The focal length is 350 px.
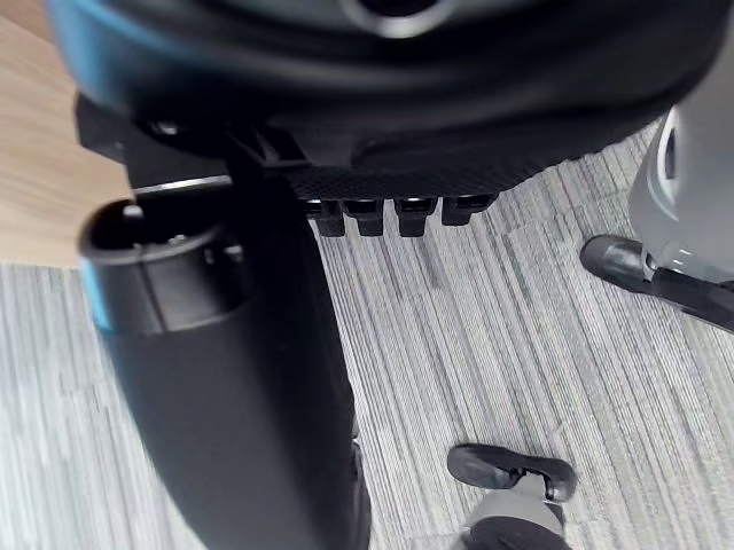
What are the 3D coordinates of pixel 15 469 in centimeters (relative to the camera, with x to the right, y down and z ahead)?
(-112.0, 59.4, 103.3)

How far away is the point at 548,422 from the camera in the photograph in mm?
540

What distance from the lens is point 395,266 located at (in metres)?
0.644

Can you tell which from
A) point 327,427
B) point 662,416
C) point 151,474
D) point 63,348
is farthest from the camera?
point 63,348

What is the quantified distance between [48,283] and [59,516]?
66.7 centimetres

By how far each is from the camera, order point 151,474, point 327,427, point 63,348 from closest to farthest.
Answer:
point 327,427
point 151,474
point 63,348

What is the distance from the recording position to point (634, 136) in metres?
0.521

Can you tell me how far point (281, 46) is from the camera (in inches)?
1.46

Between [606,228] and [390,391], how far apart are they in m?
0.443

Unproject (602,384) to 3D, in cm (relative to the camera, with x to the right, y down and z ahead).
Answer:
(34.2, 15.8, 51.8)

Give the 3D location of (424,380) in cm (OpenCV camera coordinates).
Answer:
(8.9, 18.1, 61.0)

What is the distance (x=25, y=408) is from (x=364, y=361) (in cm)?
113.7

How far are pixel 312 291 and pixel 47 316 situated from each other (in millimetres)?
1356

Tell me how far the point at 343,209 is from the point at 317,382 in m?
0.065

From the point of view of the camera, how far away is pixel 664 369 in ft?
1.615

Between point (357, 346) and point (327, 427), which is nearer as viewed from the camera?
point (327, 427)

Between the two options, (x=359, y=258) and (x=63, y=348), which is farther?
(x=63, y=348)

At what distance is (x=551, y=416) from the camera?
0.539 m

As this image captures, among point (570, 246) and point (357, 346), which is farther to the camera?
point (357, 346)

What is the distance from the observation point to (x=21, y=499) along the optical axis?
1.014m

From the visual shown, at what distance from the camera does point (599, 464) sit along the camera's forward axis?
51.3 centimetres

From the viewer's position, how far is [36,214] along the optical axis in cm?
58.3

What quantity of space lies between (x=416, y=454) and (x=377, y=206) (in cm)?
60.0
